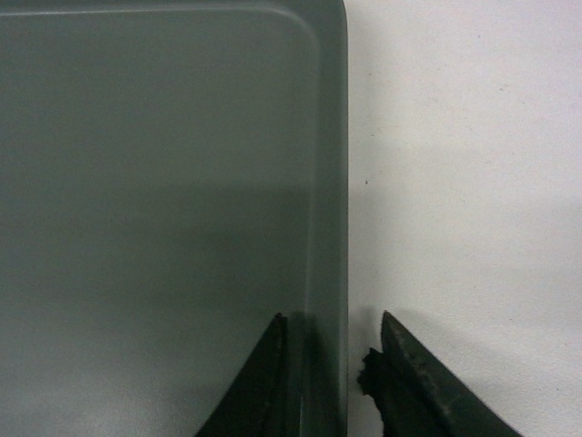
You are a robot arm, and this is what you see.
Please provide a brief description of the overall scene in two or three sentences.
A dark grey-green tray with a raised rim and a rounded corner occupies the left side of the view, resting beside a pale, lightly speckled surface on the right. The dark tips of a gripper extend into the view from the bottom edge. No separate objects are plainly visible in the visible part of the tray.
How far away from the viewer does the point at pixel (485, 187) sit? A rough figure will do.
Approximately 12 centimetres.
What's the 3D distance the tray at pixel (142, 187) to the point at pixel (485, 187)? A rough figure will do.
Around 10 centimetres.
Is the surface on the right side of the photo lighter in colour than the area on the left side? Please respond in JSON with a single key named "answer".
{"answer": "yes"}
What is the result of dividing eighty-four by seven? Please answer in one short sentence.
Eighty-four divided by seven is twelve.
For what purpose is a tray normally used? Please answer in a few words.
Holding or carrying items
